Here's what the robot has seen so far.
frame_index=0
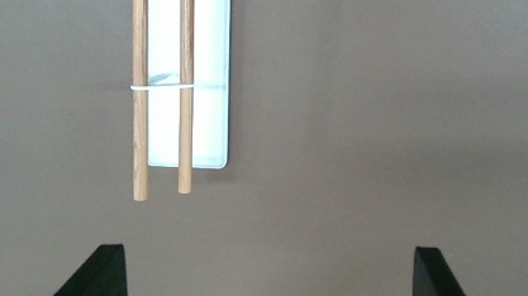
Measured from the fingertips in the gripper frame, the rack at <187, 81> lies 11 cm left, 4 cm up and 37 cm forward.
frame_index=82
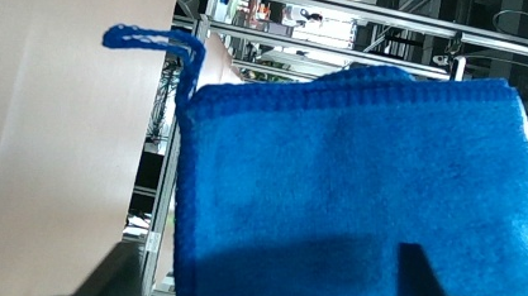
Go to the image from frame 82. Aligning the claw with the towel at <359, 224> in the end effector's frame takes 3 cm right and 2 cm up.
